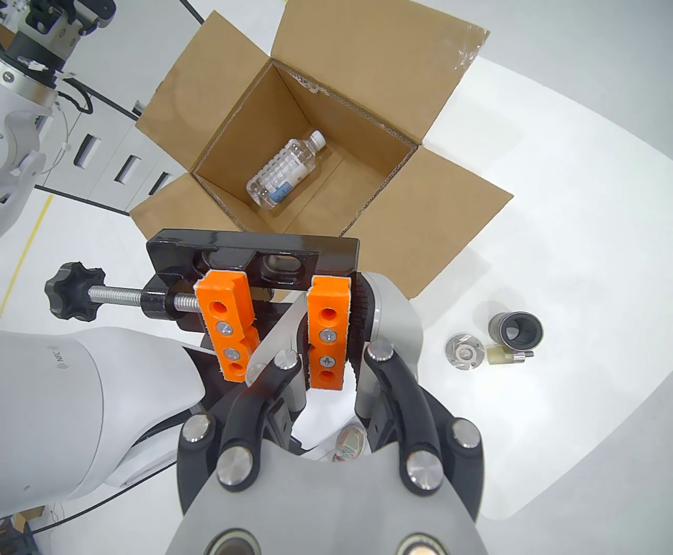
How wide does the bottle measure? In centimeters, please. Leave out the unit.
7.3
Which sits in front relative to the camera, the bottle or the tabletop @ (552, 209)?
tabletop
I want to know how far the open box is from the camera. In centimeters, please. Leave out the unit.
28.1
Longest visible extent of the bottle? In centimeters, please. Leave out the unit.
19.3
